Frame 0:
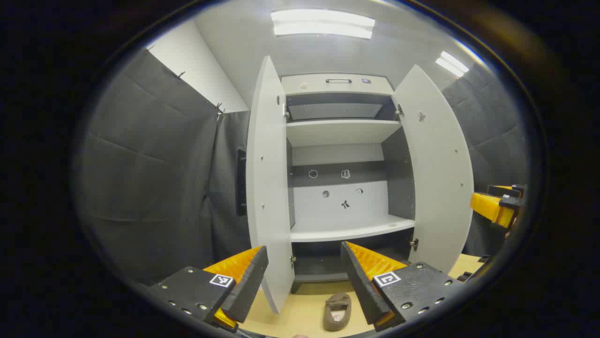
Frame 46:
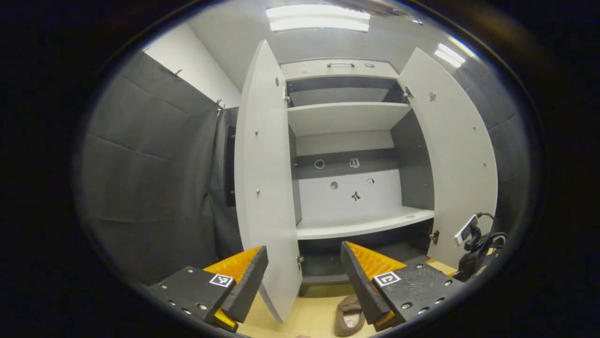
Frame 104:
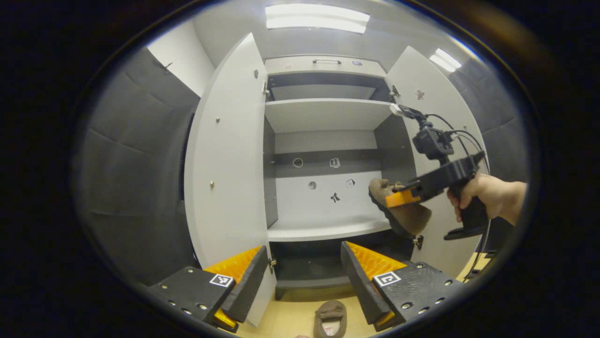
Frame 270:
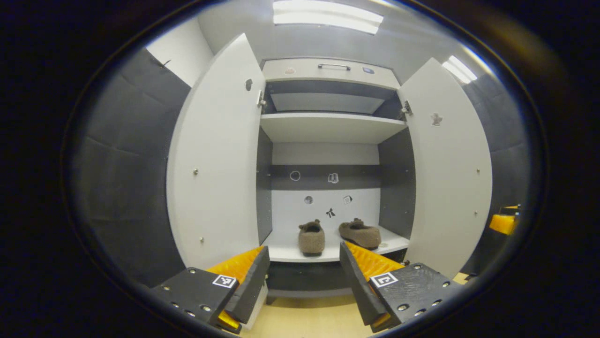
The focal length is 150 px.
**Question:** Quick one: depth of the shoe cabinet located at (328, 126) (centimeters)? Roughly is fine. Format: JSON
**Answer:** {"result_cm": 50}

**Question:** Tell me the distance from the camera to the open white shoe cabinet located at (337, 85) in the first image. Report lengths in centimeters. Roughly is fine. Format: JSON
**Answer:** {"result_cm": 58}

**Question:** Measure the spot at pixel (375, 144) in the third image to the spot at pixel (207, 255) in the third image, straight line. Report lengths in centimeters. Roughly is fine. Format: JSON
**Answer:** {"result_cm": 80}

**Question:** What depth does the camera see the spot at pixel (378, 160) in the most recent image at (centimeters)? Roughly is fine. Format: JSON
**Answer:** {"result_cm": 66}

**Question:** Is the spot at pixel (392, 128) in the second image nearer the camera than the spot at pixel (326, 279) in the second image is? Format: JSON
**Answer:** {"result": false}

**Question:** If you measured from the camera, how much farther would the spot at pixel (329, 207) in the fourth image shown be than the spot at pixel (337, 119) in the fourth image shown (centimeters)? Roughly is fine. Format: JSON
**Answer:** {"result_cm": 20}

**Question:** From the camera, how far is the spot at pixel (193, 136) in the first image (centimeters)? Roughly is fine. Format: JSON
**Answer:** {"result_cm": 96}

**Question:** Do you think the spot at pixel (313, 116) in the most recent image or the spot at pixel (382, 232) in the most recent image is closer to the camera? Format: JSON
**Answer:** {"result": "spot at pixel (313, 116) in the most recent image"}

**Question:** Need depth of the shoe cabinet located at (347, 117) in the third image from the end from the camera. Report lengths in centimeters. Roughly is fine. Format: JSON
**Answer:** {"result_cm": 57}

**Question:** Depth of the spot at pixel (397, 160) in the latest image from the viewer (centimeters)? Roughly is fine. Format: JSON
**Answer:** {"result_cm": 50}

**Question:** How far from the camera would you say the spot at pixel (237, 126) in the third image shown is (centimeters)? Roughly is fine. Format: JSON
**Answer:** {"result_cm": 25}

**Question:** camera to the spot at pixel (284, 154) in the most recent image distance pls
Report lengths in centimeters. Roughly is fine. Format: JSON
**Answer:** {"result_cm": 66}

